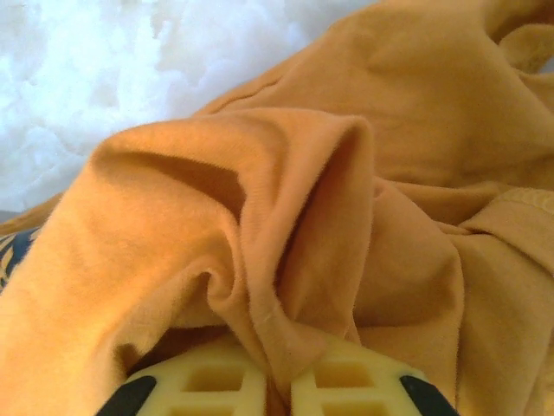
### The spot at (241, 244) closer than the spot at (537, 311)?
yes

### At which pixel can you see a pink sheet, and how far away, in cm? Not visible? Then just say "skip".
skip

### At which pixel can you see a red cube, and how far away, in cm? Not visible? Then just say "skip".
skip

